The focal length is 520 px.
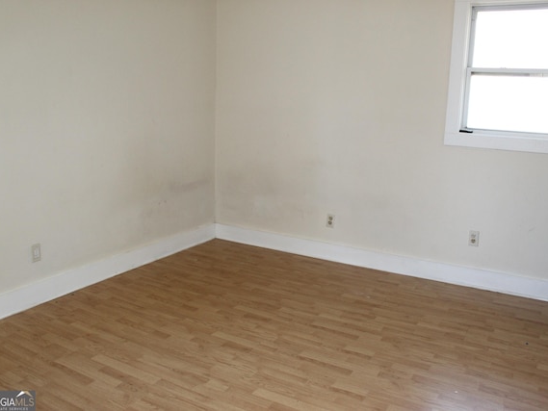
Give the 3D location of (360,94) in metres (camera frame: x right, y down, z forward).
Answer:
(0.71, -0.90, 4.21)

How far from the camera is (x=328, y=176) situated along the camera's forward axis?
14.7 feet

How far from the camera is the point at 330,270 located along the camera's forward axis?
14.0 ft

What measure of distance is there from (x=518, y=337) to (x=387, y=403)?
123cm

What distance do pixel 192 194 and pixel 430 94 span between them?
2254 millimetres

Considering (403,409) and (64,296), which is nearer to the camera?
(403,409)

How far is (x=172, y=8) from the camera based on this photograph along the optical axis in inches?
168

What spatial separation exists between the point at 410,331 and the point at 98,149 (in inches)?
98.8

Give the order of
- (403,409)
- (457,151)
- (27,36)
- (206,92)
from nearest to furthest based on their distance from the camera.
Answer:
(403,409), (27,36), (457,151), (206,92)

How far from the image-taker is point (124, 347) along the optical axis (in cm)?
293

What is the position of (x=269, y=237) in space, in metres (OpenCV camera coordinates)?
(-0.04, 0.30, 4.82)

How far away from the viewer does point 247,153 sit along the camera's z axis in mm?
4833

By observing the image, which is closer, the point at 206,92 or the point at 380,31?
the point at 380,31

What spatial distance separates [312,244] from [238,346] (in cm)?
179

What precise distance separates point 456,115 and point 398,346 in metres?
1.84

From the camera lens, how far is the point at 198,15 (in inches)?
179

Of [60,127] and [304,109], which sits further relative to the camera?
[304,109]

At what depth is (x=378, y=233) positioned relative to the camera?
4311 mm

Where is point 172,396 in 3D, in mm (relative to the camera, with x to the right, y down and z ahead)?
(-485, 915, 2489)

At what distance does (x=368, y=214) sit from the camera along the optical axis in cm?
434

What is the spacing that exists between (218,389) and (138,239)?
1.98 meters

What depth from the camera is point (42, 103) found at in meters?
3.34

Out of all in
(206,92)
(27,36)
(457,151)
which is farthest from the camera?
(206,92)
